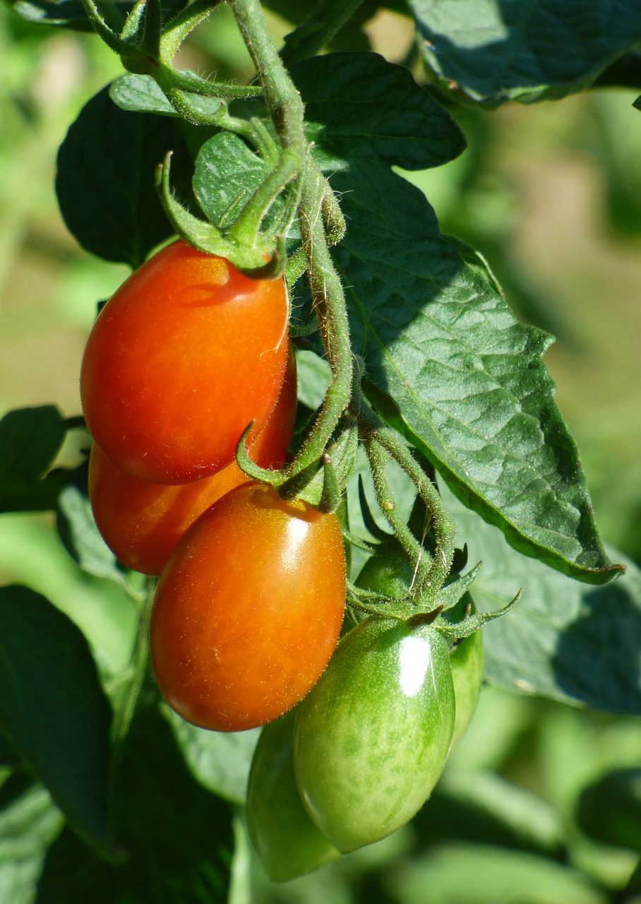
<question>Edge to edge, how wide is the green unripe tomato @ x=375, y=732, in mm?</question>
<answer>28</answer>
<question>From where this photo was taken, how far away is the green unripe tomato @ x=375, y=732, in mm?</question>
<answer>260</answer>
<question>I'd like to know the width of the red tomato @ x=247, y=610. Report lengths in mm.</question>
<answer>33</answer>
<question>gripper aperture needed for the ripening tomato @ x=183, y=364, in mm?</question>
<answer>34</answer>
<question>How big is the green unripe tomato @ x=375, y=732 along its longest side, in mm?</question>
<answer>43</answer>
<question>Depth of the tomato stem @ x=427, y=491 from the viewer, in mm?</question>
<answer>263</answer>
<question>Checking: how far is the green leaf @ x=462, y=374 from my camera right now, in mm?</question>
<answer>268</answer>
